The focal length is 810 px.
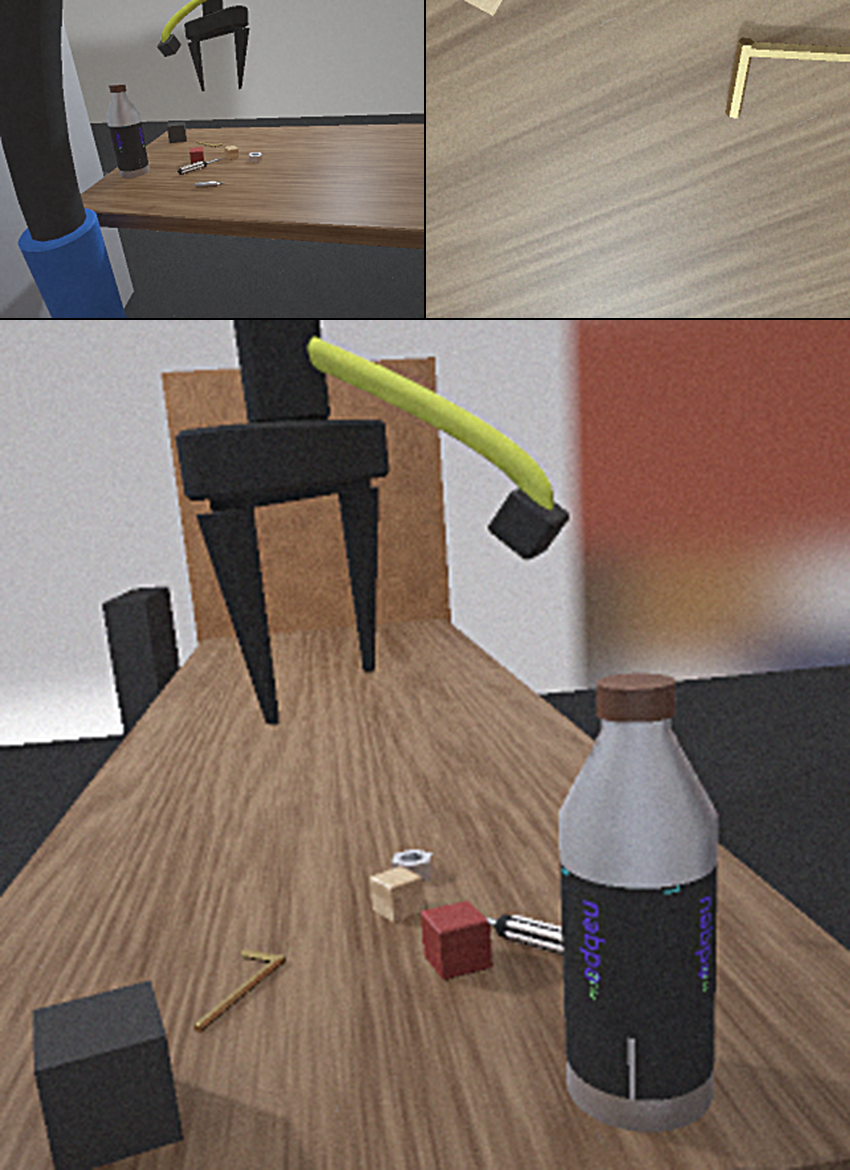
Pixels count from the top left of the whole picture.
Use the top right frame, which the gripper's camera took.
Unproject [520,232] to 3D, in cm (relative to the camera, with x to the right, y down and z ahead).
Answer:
(-4.7, 2.9, 32.1)

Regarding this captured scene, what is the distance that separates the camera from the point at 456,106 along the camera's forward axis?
0.924ft

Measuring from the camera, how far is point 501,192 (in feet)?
1.01

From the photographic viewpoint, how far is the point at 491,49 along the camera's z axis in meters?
0.27

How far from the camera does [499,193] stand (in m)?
0.31

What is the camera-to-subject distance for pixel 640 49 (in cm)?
26.7

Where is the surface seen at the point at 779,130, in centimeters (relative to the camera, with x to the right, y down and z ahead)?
(4.9, -1.0, 28.8)

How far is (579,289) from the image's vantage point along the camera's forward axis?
343 mm

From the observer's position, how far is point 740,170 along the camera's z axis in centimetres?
30.0

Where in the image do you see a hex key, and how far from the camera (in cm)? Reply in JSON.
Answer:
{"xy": [833, 55], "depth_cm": 26.3}

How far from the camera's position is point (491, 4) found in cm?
22.9
